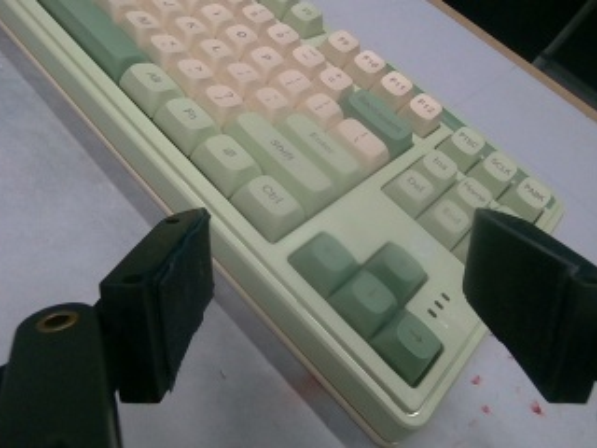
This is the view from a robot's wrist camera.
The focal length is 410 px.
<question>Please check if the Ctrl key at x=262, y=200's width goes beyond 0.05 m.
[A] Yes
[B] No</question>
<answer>[B]</answer>
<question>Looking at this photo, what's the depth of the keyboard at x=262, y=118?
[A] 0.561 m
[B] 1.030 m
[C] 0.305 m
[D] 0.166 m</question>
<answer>[D]</answer>
